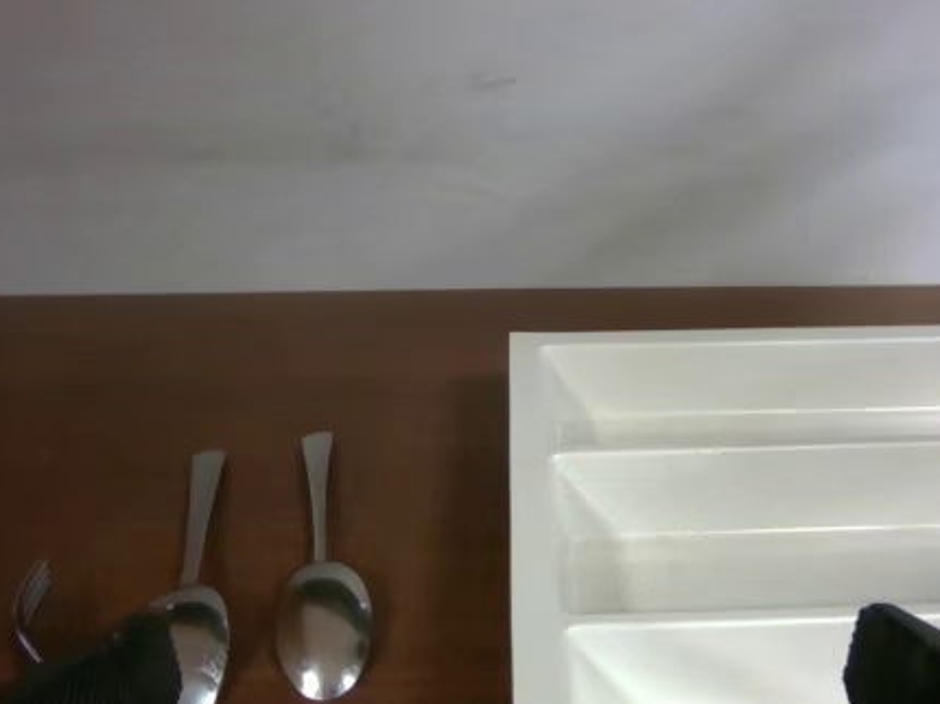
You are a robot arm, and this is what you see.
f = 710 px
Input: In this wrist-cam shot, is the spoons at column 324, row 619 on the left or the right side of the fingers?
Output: left
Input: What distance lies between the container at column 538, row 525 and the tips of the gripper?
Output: 198 mm
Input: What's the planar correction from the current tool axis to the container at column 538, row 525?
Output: right by 8 mm, down by 104 mm
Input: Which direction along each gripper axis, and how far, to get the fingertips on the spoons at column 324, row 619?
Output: left by 81 mm, down by 143 mm, forward by 155 mm
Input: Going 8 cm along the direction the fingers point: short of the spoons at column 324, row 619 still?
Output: yes
